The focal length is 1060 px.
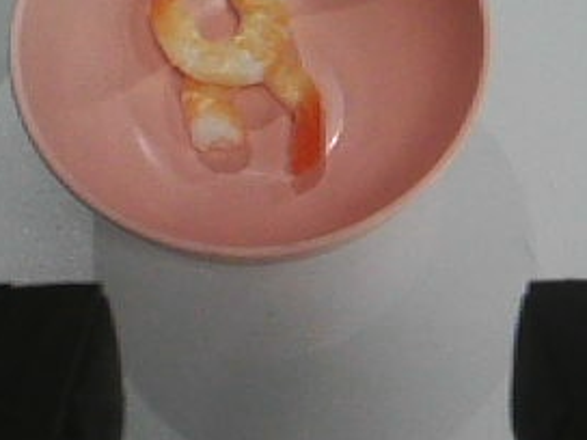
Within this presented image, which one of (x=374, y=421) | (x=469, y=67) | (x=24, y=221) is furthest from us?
(x=24, y=221)

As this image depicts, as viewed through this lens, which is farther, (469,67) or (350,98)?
(350,98)

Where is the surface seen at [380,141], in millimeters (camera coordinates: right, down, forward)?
(27, -24, 326)

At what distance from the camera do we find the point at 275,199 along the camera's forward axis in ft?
1.080

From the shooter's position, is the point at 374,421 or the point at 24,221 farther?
the point at 24,221

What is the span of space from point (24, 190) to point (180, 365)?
0.076m

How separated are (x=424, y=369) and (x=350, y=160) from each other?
0.066 metres

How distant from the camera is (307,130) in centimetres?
33.5

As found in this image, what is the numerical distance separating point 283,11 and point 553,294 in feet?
0.788

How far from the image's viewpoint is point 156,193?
32.5cm

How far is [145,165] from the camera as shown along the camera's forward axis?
33.0 cm

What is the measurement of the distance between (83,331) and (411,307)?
23.1 centimetres

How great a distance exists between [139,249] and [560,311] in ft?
0.786

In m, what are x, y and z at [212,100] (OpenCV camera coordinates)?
(-0.026, -0.038, 0.333)

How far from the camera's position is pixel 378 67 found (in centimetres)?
33.4

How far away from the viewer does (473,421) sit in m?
0.317

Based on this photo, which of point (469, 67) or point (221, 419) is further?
point (221, 419)

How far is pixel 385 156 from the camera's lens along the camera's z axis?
32.1 cm

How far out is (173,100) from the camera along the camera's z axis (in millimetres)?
337

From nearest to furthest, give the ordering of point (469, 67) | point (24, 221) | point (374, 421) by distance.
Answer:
point (469, 67) → point (374, 421) → point (24, 221)

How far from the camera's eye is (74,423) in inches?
3.90

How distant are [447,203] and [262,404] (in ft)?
0.277

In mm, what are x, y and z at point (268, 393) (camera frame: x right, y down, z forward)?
(-7, 50, 321)
